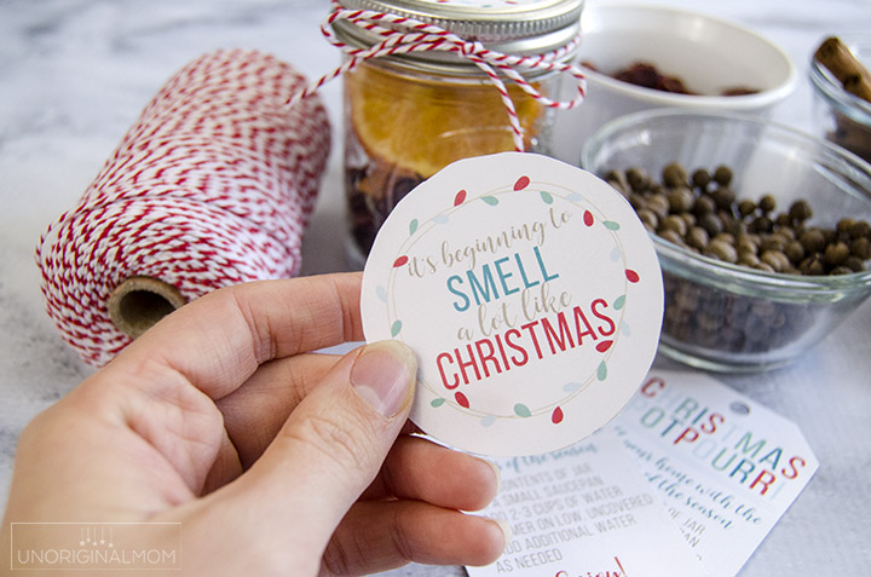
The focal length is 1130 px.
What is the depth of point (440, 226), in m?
0.259
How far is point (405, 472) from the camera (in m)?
0.277
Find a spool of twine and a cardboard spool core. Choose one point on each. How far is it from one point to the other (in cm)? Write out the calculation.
Spool of twine: at (189, 202), depth ≈ 30.0 cm
Cardboard spool core: at (142, 304), depth ≈ 30.9 cm
Offset in the image plane ≈ 3.1 cm
Depth offset = 30.9 - 30.0 = 0.9 cm
Straight-line distance = sqrt(offset in the image plane^2 + depth offset^2) = sqrt(3.1^2 + 0.9^2) = 3.2 cm
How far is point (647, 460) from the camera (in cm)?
32.2
